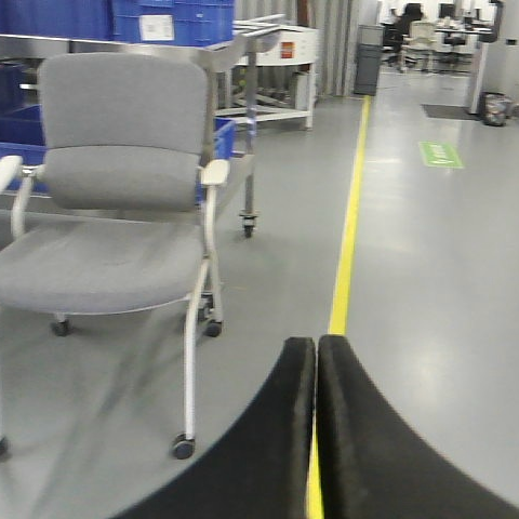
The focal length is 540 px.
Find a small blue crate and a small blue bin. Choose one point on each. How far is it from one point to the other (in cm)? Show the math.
Small blue crate: at (162, 22), depth ≈ 168.8 cm
Small blue bin: at (69, 18), depth ≈ 169.1 cm
Difference in the image plane ≈ 29.2 cm
Depth difference = 169.1 - 168.8 = 0.3 cm
Straight-line distance = √(difference in the image plane² + depth difference²) = √(29.2² + 0.3²) = 29.2 cm
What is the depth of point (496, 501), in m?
0.06
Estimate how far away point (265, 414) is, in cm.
8.4
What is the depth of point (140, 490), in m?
1.22
